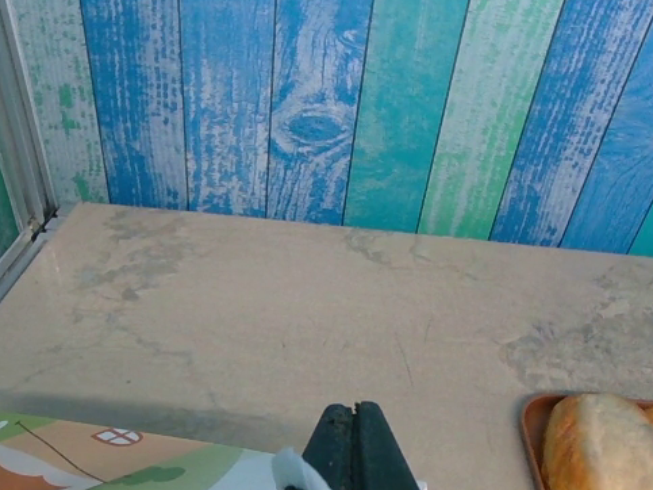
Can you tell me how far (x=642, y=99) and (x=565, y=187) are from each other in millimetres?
125

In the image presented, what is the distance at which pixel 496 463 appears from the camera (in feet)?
1.309

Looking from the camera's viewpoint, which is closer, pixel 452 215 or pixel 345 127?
pixel 345 127

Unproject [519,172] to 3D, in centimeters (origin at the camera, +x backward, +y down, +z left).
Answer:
(-61.9, -8.6, -23.0)

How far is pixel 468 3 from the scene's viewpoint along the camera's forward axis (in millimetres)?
518

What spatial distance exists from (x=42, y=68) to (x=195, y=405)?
0.393 meters

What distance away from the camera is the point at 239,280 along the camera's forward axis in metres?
0.543

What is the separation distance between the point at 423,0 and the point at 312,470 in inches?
21.01

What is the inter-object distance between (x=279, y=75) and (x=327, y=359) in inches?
11.83

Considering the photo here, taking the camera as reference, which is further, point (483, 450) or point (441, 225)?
point (441, 225)

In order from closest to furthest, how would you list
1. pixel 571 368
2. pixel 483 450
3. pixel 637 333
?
pixel 483 450 < pixel 571 368 < pixel 637 333

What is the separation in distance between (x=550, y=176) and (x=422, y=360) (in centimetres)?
29.7

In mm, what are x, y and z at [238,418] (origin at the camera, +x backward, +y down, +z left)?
(-412, 135, 68)

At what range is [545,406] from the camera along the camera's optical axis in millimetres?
439

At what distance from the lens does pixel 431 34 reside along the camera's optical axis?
53.5 centimetres

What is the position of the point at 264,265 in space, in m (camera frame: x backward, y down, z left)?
(-0.565, 0.022, 0.066)

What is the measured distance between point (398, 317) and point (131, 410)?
0.831ft

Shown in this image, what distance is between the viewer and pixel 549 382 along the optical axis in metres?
0.469

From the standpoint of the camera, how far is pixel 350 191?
63.7 centimetres

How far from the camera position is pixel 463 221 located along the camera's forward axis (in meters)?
0.657

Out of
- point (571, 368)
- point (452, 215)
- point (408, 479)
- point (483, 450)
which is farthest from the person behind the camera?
point (452, 215)

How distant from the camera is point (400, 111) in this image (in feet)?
1.911

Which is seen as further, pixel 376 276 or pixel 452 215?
pixel 452 215
